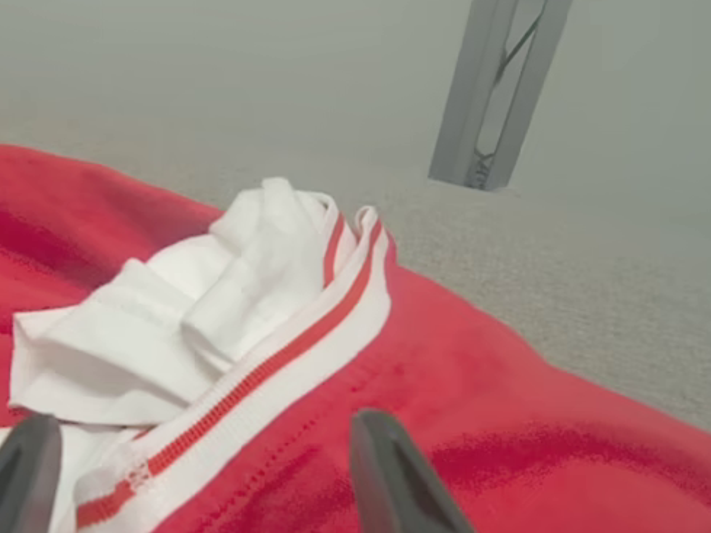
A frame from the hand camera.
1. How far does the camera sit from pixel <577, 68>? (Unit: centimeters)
63.1 cm
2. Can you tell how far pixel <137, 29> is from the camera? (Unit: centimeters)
63.0 cm
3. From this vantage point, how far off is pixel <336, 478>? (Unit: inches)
4.8 in
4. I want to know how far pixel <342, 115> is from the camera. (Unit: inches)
25.8 in
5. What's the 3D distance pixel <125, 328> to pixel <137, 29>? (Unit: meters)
0.560 m
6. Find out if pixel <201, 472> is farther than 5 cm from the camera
yes
